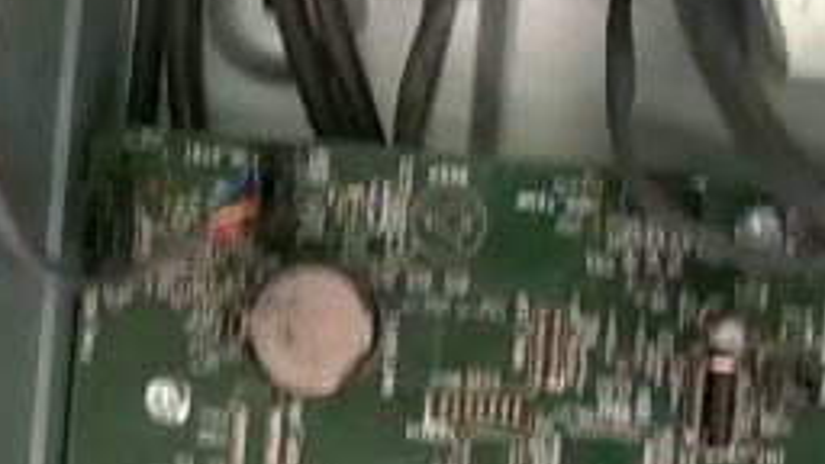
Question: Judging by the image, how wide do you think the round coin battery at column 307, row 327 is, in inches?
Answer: 0.9 inches

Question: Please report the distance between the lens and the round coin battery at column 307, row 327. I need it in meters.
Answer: 0.206 meters

